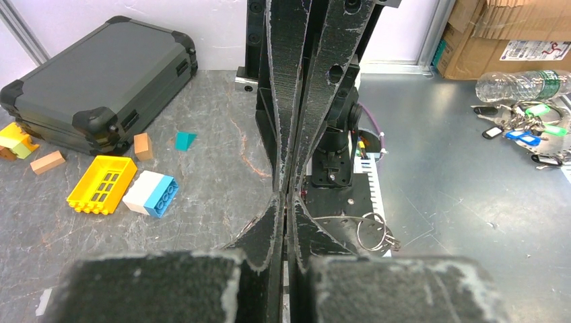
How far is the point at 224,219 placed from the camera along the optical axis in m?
0.474

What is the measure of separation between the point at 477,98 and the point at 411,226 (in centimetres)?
39.2

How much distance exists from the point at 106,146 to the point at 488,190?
67.8cm

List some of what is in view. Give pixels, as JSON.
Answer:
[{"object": "keyring", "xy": [373, 231]}]

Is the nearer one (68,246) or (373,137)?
(68,246)

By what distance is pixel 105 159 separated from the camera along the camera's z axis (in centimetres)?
51.7

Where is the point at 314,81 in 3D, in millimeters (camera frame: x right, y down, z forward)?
(12, -42, 149)

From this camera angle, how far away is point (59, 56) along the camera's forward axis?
57.6 centimetres

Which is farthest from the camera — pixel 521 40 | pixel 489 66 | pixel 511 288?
pixel 489 66

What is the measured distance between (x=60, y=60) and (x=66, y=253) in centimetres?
38.4

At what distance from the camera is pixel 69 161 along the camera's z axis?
55.8 cm

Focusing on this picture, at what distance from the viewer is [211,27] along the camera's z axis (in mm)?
702

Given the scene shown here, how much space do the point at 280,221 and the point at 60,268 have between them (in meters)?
0.483

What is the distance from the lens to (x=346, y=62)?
0.482 feet

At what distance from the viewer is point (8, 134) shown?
56.3 centimetres

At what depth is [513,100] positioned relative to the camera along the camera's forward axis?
0.630m

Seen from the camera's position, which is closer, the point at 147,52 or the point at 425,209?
the point at 425,209

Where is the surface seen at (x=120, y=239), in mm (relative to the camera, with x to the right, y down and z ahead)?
(-265, 121, 453)
